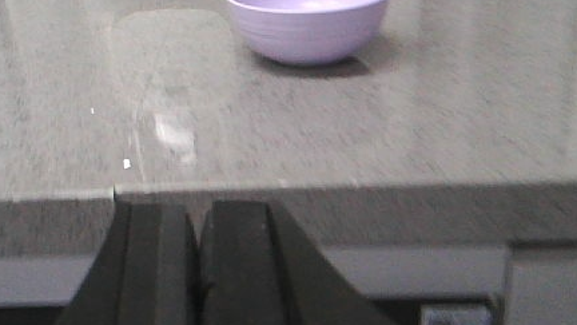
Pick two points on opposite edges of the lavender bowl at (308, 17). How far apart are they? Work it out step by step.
Actual span ≈ 11.4 cm
Edges: (233, 17), (382, 17)
Apparent span = 382 − 233 = 149 px
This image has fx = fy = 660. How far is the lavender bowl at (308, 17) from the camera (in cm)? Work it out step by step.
Distance = focal length × actual span / apparent span = 660 × 11.4 / 149 = 50.5 cm
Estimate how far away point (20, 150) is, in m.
0.435
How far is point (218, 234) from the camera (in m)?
0.102
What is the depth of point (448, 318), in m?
0.410
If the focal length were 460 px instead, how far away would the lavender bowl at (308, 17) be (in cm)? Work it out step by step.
Distance = focal length × actual span / apparent span = 460 × 11.4 / 149 = 35.2 cm
